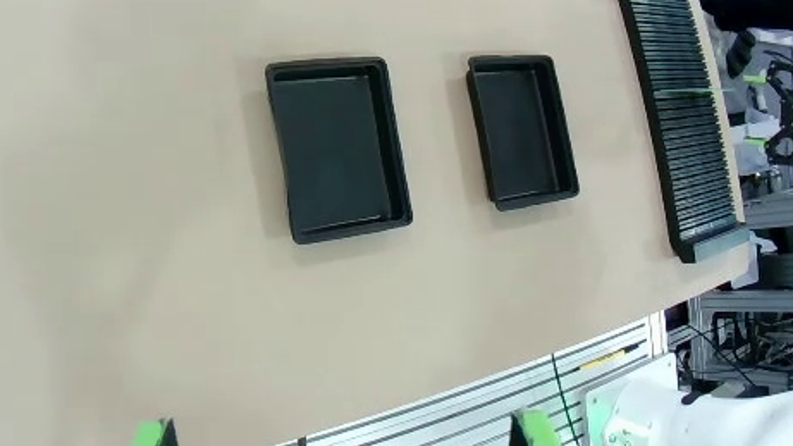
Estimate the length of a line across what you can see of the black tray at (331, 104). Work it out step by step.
Physical size ≈ 18.8 cm
Edges: (324, 61), (353, 234)
Size in pixels = √((353 − 324)² + (234 − 61)²) = 175 px
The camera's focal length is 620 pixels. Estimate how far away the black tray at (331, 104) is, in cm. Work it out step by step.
Distance from the camera = focal length × physical size / size in pixels = 620 × 18.8 / 175 = 66.6 cm
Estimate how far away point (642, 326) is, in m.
1.030
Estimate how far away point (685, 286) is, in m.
0.895
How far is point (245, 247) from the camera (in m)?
0.629
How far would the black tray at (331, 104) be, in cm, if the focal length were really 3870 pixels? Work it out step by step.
Distance from the camera = focal length × physical size / size in pixels = 3870 × 18.8 / 175 = 415.7 cm
